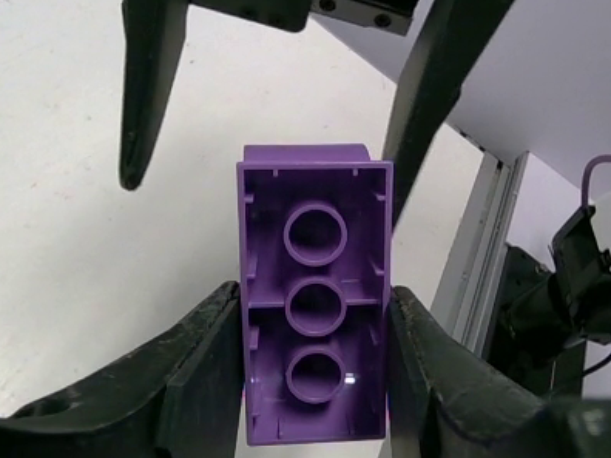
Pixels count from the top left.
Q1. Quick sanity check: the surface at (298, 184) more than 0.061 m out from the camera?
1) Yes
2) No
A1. 1

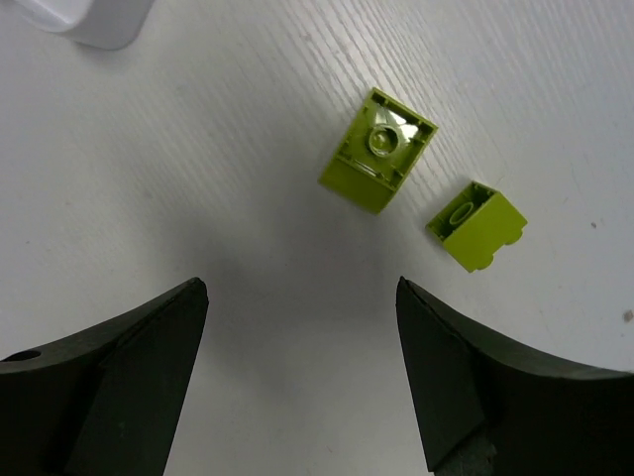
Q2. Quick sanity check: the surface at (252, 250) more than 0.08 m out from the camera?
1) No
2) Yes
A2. 2

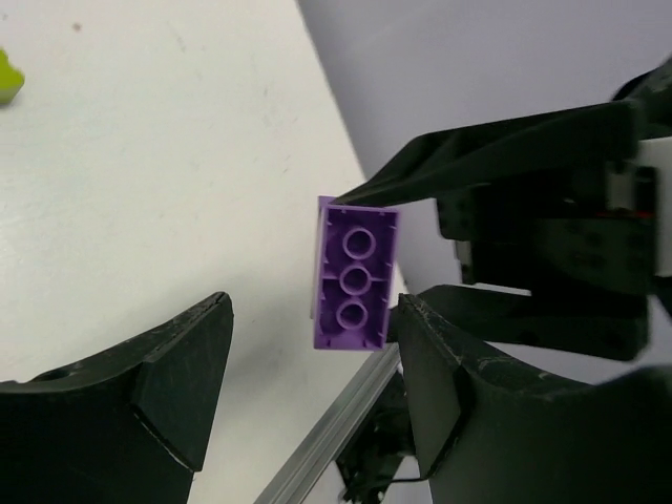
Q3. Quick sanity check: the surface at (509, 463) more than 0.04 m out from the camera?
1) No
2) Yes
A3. 2

